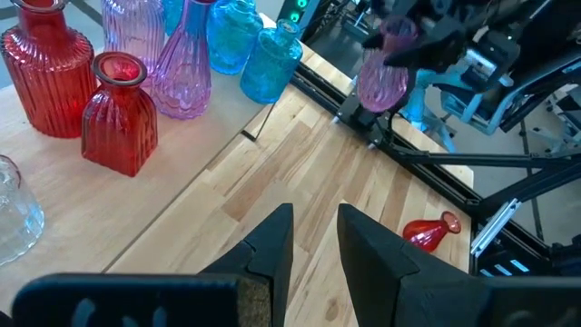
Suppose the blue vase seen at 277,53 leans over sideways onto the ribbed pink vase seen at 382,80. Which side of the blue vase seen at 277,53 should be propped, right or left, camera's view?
right
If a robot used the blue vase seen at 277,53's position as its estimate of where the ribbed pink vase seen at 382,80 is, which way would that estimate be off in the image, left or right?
left
